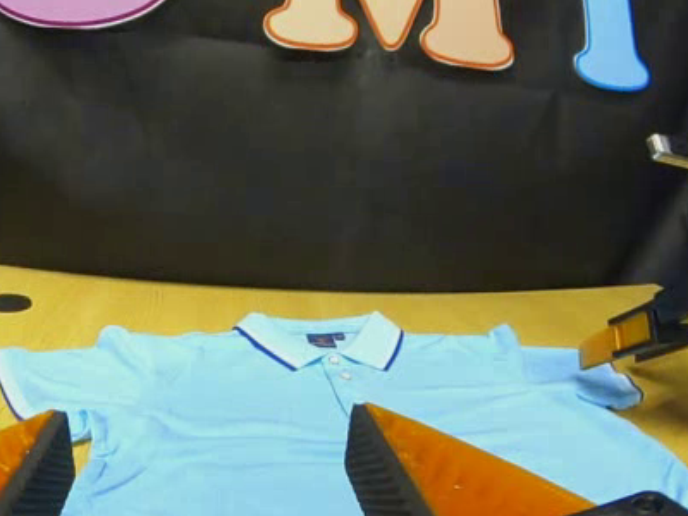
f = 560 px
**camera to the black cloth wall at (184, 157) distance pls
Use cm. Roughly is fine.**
approx. 58 centimetres

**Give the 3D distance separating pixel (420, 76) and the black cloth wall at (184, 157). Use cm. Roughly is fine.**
approx. 30 centimetres

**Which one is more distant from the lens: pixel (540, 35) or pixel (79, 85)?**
pixel (540, 35)

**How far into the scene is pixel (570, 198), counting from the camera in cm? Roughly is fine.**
approx. 72 centimetres

